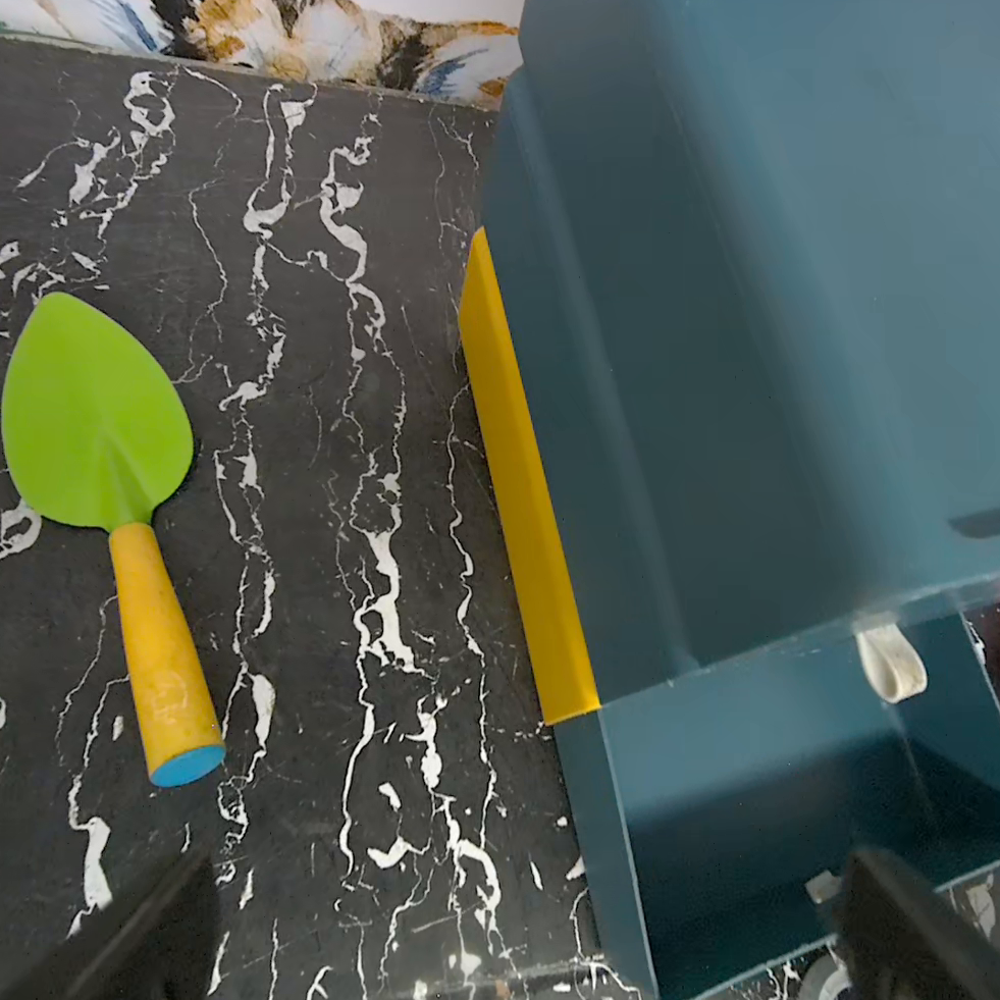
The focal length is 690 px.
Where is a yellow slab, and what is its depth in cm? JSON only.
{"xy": [558, 650], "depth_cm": 26.5}
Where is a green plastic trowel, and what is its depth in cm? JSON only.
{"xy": [96, 421], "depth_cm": 30.3}
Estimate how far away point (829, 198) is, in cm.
14.2
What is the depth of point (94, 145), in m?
0.359
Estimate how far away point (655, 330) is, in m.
0.170
